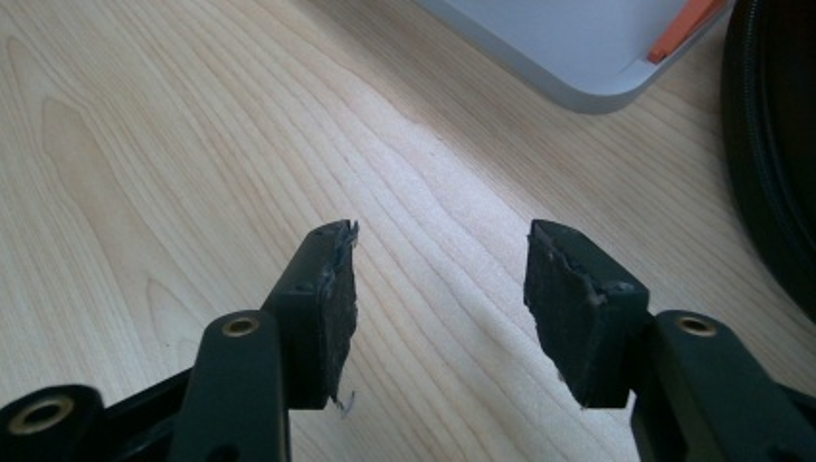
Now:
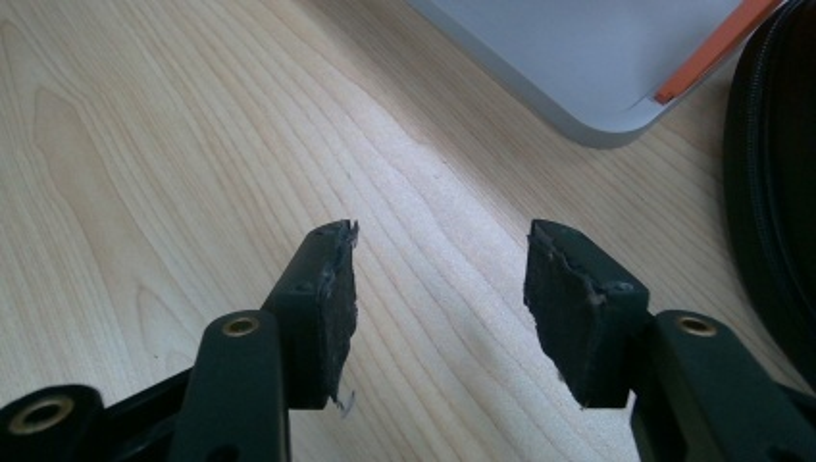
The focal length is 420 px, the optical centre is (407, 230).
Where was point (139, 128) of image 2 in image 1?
[141, 128]
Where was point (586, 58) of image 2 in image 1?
[575, 25]
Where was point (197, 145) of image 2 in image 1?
[197, 140]
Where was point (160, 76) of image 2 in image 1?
[159, 77]
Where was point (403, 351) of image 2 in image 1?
[408, 325]
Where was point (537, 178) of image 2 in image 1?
[534, 147]
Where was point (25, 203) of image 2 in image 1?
[38, 207]
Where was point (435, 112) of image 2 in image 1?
[428, 91]
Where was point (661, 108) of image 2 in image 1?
[654, 68]
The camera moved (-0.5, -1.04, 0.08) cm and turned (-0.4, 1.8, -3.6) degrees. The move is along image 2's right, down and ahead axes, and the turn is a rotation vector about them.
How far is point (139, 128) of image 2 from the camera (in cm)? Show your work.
In image 1: (141, 128)
Lens distortion: small
With the camera's turn undone = (141, 128) rotated by (0.4, -1.8, 3.6) degrees = (129, 105)
Disparity in y = 105 - 128 = -23 px
Pixels from centre = 105 - 230 = -125 px
Depth = (focal length * move down - pixels from centre * move ahead) / disparity = (420 * (-1.04) - (-125) * 0.08) / (-23) = (-436.8 - (-10)) / (-23) = -426.8 / (-23) = 18.6 cm
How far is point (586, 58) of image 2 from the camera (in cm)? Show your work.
In image 1: (575, 25)
Lens distortion: small
With the camera's turn undone = (575, 25) rotated by (0.4, -1.8, 3.6) degrees = (573, 34)
Disparity in y = 34 - 58 = -24 px
Pixels from centre = 34 - 230 = -196 px
Depth = (focal length * move down - pixels from centre * move ahead) / disparity = (420 * (-1.04) - (-196) * 0.08) / (-24) = (-436.8 - (-15.68)) / (-24) = -421.12 / (-24) = 17.5 cm
